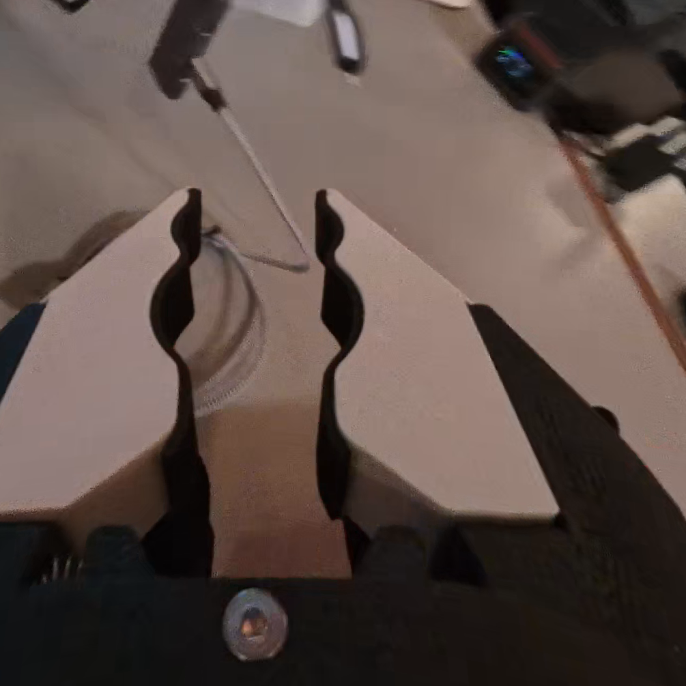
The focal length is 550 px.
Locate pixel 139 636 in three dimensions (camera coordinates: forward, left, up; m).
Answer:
(0.053, 0.019, -0.025)

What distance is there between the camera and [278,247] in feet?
1.101

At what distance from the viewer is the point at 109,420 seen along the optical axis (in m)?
0.073

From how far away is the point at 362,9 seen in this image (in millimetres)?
467

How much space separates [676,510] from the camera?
0.246ft

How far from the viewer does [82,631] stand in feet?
0.171

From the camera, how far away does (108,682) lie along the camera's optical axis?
0.050 meters

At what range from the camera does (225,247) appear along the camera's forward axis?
311 millimetres

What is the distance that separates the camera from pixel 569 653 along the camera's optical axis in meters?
0.058

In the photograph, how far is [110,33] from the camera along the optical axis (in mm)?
315
